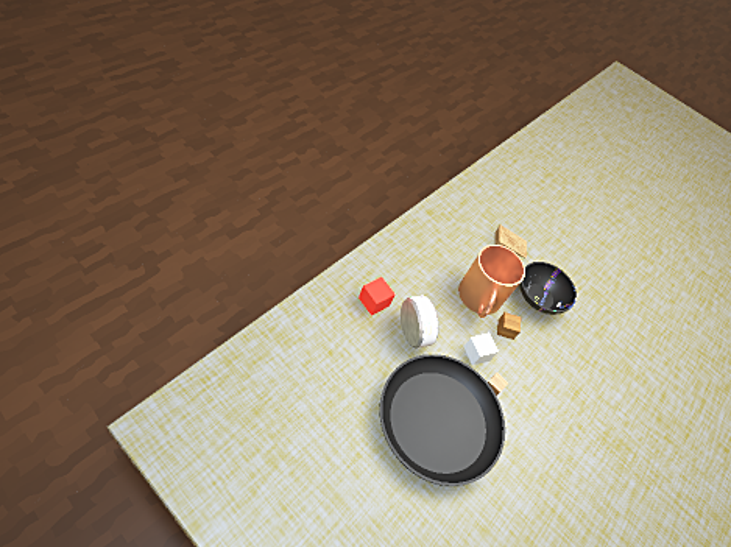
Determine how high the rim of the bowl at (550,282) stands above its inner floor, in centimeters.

4

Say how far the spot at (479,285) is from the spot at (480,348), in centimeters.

11

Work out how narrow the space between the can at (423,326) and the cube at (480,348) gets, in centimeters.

7

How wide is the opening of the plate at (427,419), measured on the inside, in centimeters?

20

